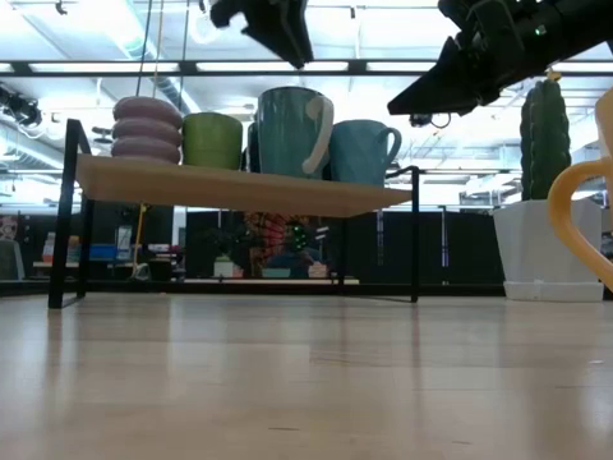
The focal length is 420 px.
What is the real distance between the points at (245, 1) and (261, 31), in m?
0.071
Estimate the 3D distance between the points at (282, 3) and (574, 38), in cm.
28.2
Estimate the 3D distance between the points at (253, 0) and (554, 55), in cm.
27.7
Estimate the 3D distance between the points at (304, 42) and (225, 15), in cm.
12.3
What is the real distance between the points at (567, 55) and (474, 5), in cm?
12.9
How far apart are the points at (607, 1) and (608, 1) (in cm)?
0.1
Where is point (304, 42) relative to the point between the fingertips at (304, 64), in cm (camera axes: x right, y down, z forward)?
0.0, -2.8, 0.2
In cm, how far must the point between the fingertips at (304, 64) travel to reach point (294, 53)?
2.9
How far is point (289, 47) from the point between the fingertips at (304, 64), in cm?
3.5
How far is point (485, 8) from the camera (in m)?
0.299
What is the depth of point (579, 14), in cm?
34.6
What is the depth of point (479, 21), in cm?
30.0
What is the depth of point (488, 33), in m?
0.300
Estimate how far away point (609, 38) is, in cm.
37.0
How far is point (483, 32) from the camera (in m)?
0.300
